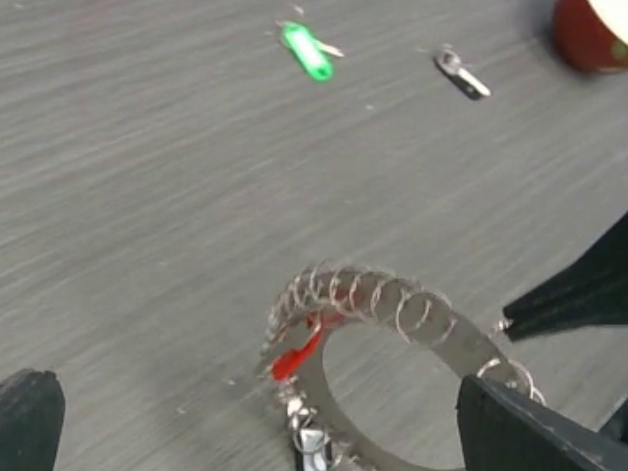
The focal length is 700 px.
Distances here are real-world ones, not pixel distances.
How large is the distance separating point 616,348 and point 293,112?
0.31 metres

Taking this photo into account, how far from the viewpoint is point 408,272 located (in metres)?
0.48

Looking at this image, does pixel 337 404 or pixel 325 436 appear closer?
pixel 325 436

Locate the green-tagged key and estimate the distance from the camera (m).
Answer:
(306, 48), 0.525 m

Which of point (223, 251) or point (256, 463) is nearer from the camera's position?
point (256, 463)

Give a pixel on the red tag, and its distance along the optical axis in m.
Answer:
[299, 355], 0.319 m

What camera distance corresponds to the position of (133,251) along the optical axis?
388 mm

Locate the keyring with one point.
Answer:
(371,447)

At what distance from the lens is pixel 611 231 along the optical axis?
0.22 meters

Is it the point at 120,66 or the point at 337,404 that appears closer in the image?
the point at 337,404

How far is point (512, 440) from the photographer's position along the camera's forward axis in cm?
11.5

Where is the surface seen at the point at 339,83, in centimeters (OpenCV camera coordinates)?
(1.8, -11.2, 52.8)

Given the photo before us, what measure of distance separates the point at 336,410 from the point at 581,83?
456 millimetres

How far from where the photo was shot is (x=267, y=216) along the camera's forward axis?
0.44 m

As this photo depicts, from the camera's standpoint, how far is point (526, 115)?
622 mm

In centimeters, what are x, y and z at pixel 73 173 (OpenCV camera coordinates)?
(-13.7, -3.5, 39.1)

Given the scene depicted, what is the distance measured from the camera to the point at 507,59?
2.118 feet

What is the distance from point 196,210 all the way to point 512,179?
11.03 inches

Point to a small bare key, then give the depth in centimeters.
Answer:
(464, 74), 59.7 centimeters

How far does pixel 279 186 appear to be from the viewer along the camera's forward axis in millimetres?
458

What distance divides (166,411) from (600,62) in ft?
1.70
